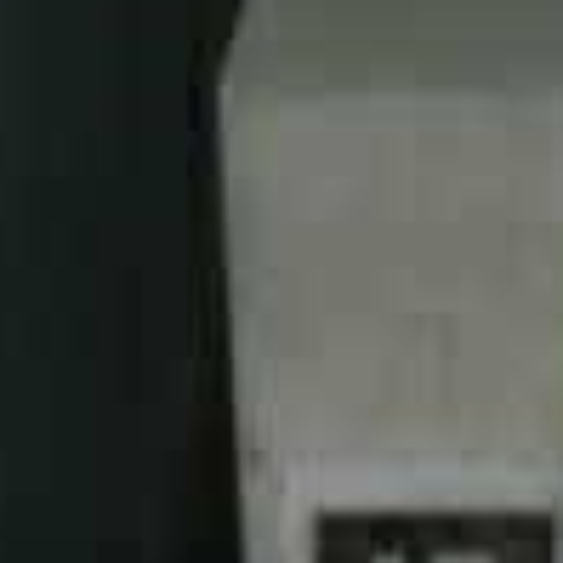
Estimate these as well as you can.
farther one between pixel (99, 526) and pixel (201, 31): pixel (99, 526)
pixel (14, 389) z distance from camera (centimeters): 20.3
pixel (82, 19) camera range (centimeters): 18.1
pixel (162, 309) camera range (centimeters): 19.4
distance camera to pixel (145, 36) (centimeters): 18.1
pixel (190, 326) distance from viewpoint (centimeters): 19.4
